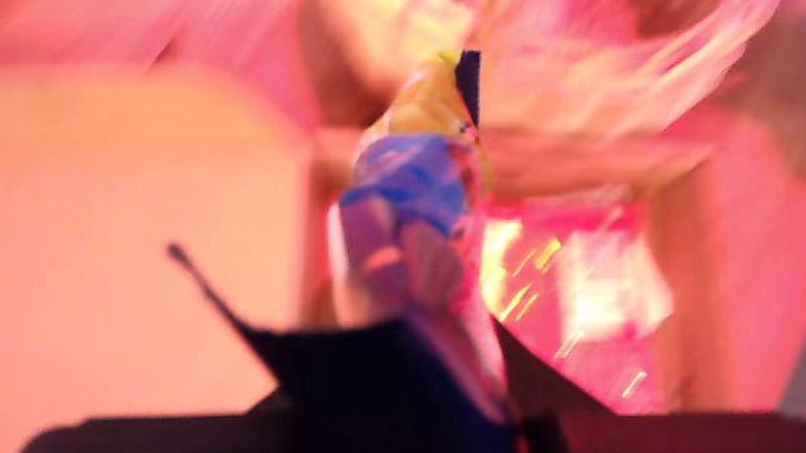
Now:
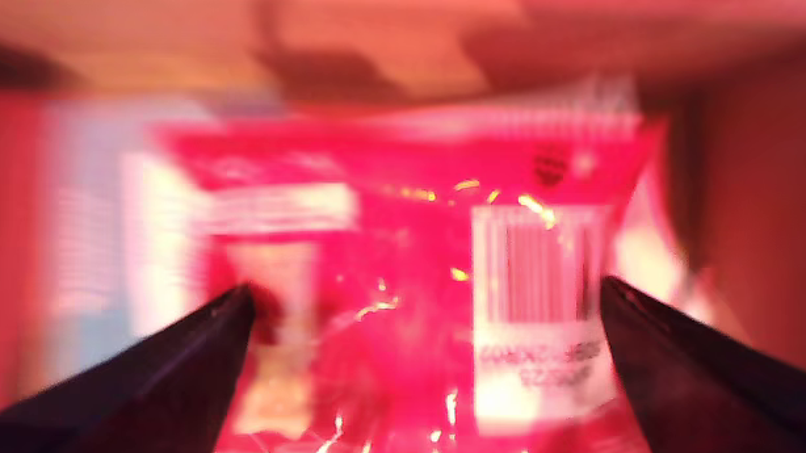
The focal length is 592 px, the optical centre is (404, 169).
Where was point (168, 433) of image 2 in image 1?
on the gripper
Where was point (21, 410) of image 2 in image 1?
on the gripper
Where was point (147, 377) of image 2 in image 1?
on the gripper
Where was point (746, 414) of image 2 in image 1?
on the gripper
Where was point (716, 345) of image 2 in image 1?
on the gripper
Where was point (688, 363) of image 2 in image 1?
on the gripper
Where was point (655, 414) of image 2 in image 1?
on the gripper
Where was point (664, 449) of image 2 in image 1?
on the gripper
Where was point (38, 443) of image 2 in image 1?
on the gripper
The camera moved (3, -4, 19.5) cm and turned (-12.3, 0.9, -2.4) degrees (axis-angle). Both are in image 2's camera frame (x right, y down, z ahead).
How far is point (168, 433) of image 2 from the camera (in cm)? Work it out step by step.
Match in image 1: it moves with the camera, so can't triangulate
Estimated depth ~ 9.7 cm
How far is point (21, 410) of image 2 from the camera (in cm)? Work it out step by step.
Match in image 1: it moves with the camera, so can't triangulate
Estimated depth ~ 8.1 cm
